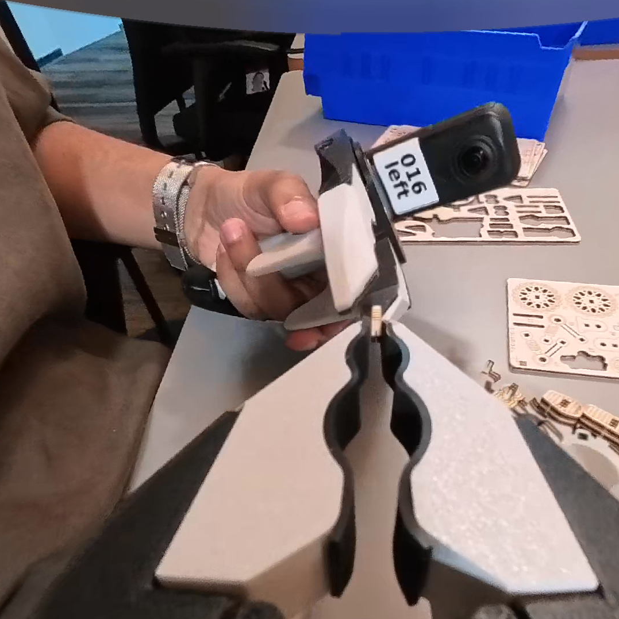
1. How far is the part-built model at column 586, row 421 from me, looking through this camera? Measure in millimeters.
183 mm
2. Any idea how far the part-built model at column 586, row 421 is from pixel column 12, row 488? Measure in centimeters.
24.6 cm
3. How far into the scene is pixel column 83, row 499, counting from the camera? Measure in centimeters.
21.1 cm
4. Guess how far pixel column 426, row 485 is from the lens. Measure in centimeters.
7.3 cm
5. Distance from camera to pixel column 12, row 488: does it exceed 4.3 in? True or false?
True
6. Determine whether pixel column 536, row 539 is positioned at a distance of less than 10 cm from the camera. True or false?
True
